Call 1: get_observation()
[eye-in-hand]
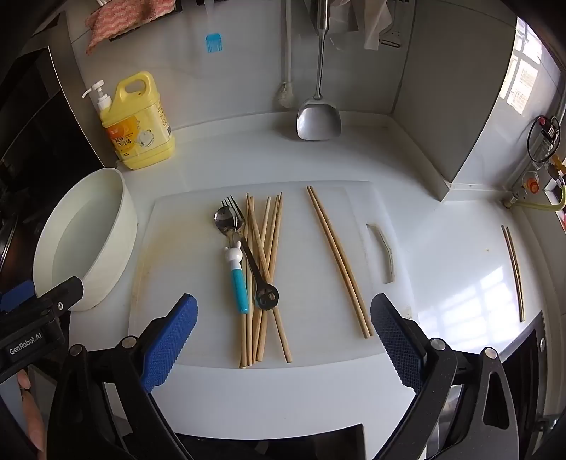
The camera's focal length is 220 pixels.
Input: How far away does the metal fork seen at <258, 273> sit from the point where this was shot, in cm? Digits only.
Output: 25.5
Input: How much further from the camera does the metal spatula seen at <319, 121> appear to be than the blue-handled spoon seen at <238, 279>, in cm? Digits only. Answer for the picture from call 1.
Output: 14.6
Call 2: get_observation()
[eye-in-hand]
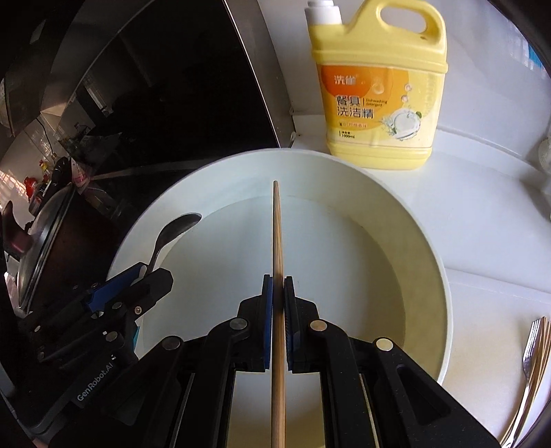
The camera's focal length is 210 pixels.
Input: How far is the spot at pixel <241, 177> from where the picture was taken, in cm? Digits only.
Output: 20.9
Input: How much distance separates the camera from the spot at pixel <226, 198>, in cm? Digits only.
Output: 22.9
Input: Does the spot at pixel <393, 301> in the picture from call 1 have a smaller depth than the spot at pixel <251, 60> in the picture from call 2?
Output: No.
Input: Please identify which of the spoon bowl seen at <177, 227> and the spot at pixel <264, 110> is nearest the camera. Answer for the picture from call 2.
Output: spoon bowl seen at <177, 227>
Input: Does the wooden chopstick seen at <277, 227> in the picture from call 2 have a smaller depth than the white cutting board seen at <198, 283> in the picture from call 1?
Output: Yes.
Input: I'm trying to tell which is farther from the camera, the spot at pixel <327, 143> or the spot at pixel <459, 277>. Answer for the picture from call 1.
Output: spot at pixel <327, 143>
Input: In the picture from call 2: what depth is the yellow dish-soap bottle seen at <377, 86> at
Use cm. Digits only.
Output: 14.3
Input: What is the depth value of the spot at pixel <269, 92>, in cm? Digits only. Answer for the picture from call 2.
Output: 21.8
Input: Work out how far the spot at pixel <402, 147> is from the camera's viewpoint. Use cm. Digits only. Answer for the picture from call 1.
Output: 43.3
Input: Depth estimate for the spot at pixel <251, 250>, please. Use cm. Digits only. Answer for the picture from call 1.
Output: 27.4
